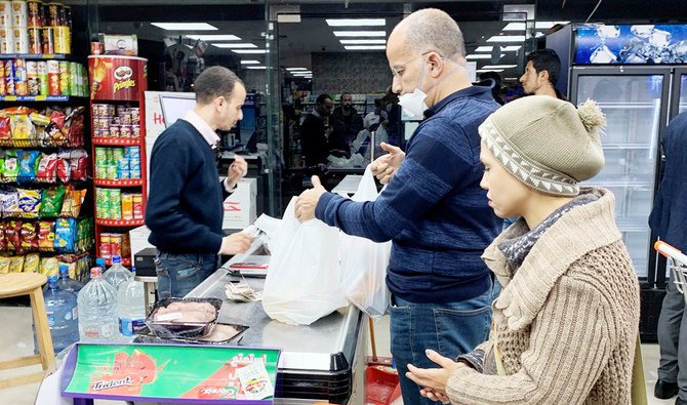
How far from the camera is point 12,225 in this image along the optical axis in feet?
18.1

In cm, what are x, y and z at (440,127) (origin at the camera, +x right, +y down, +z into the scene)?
(29, -22, 179)

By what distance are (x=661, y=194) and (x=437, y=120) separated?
2.84m

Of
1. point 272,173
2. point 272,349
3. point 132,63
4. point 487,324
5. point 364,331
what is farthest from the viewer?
point 272,173

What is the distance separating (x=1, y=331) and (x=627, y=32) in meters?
5.52

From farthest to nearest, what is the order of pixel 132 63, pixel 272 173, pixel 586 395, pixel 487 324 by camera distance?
1. pixel 272 173
2. pixel 132 63
3. pixel 487 324
4. pixel 586 395

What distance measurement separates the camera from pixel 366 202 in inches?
75.7

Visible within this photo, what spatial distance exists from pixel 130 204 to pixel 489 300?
4165mm

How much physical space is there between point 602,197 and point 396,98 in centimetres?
588

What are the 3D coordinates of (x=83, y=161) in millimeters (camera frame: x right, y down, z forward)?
(-2377, -375, 5539)

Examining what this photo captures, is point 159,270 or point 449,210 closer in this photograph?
point 449,210

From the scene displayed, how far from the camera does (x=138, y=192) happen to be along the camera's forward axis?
18.4 ft

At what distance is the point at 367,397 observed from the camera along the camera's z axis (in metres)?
3.35

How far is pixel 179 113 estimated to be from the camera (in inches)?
196

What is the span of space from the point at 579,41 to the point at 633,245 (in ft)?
6.30

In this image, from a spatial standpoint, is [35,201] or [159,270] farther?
[35,201]

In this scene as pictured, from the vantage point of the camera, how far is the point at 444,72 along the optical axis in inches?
78.2

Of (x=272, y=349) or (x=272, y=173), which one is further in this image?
(x=272, y=173)

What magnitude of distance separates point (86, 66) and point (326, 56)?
4309mm

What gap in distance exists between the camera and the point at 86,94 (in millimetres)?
5605

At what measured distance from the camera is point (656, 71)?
179 inches

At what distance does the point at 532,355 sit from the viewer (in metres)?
1.21

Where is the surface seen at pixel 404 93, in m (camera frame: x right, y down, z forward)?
(0.21, -0.38, 2.10)
